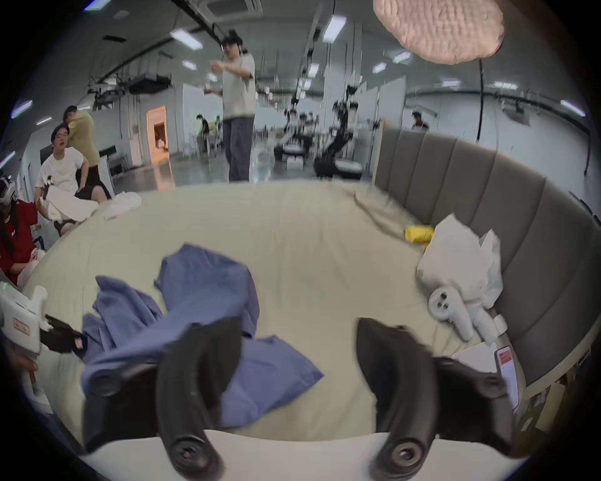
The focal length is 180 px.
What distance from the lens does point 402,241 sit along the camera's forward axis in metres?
0.460

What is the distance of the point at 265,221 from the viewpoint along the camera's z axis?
20.53 inches

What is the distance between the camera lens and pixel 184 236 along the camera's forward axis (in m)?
0.439

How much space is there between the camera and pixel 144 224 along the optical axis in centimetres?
48.4

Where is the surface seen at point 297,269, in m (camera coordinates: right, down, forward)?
(-0.006, 0.060, 0.367)

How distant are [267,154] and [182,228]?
4449 millimetres

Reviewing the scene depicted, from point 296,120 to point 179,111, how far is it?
4.845 metres

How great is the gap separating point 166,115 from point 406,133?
766.4 centimetres

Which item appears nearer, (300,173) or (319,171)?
(319,171)

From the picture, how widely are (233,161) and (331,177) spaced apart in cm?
135.0

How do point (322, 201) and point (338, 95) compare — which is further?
point (338, 95)

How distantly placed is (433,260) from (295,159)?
3.226 meters

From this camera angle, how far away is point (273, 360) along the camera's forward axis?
19.4 centimetres

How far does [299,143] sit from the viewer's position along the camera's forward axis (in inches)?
146.34

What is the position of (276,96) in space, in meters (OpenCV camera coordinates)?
(-0.832, -4.979, 4.799)

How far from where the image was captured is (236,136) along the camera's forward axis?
1.346 meters

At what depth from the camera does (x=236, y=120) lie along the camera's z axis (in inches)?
49.94

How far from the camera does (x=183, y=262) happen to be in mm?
326

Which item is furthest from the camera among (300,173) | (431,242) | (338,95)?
(338,95)

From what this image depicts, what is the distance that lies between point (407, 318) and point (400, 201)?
56.4cm

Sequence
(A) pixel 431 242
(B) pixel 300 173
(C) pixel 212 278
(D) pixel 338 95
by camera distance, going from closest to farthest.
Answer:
(C) pixel 212 278 → (A) pixel 431 242 → (B) pixel 300 173 → (D) pixel 338 95

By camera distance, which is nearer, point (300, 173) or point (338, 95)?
point (300, 173)

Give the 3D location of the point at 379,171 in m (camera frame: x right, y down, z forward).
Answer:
(0.414, -0.362, 0.828)
